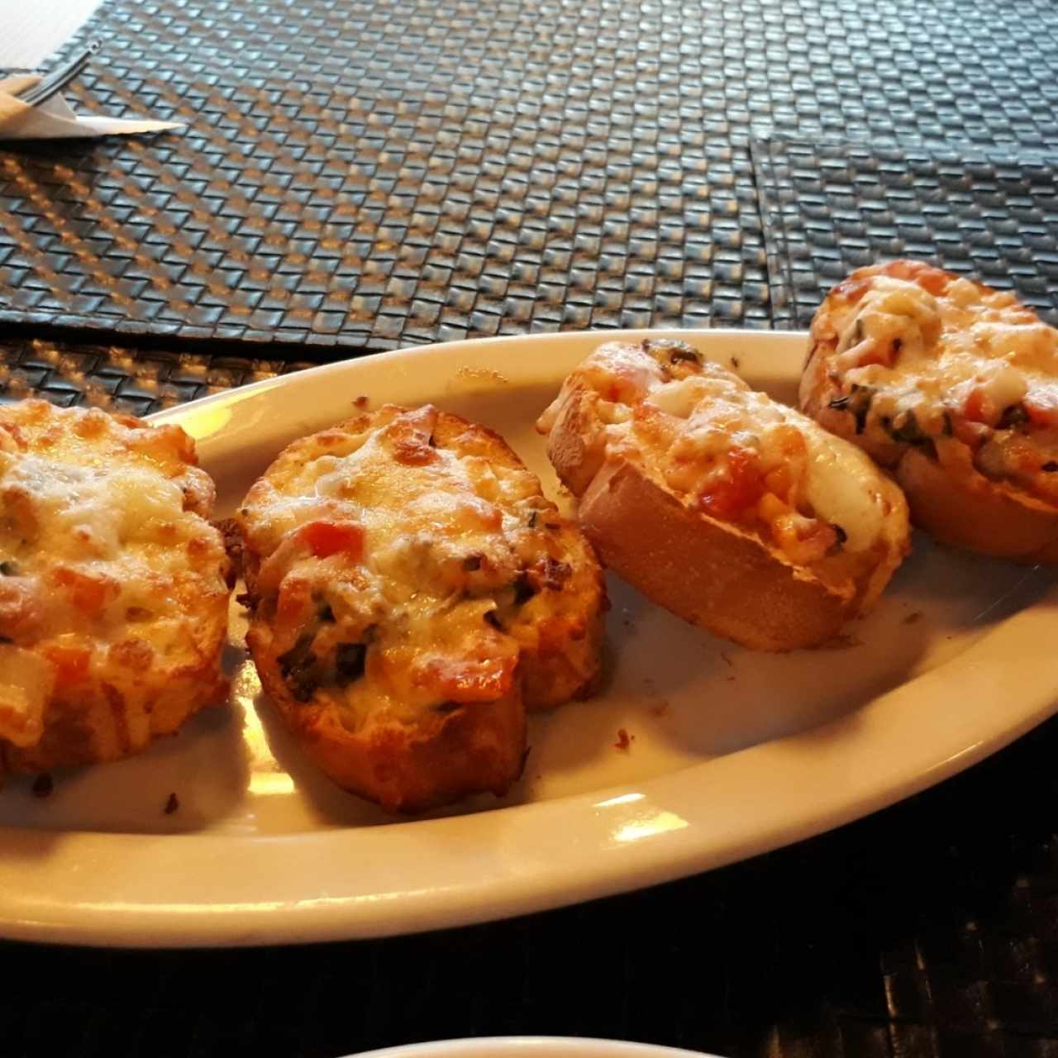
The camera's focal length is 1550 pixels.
Please give distance of the toasted baguette slice at (416,605) from the metal fork at (59,78).
=> Approx. 28.6 cm.
I need the width of the toasted baguette slice at (416,605).
=> Approx. 6.1 cm.
Estimate how far from the lens the diced tomato piece at (469,677) is.
=> Approx. 25.7 cm.
